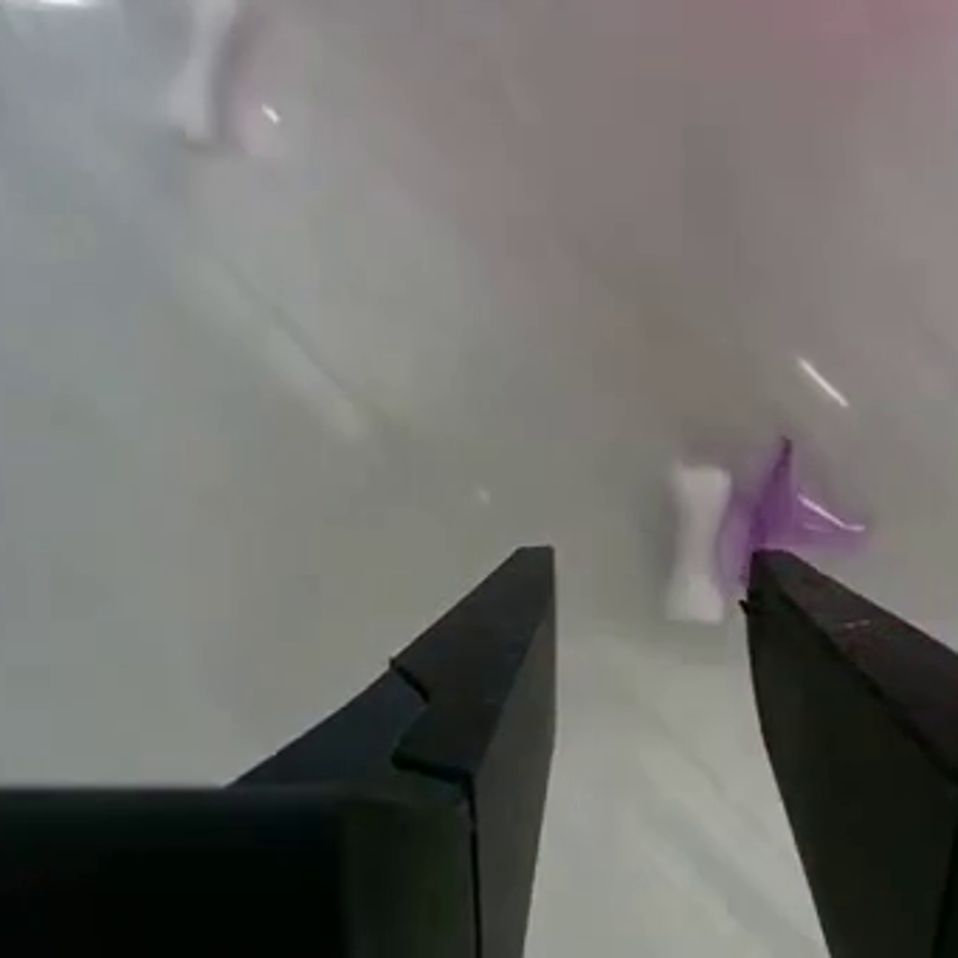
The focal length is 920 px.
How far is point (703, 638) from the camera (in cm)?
15.0
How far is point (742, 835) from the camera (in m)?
0.152
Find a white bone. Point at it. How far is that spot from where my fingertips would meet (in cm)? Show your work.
Where the fingertips would meet: pixel (676, 599), depth: about 10.9 cm
White bone: pixel (697, 539), depth: about 14.8 cm
Forward = object depth - fingertip depth = 14.8 - 10.9 = 3.9 cm
Right of the fingertips: about 0.7 cm
Down from the fingertips: about -0.3 cm
Straight-line distance = sqrt(forward^2 + right^2 + down^2) = sqrt(3.9^2 + 0.7^2 + (-0.3)^2) = 4.0 cm
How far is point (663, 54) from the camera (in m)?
0.143
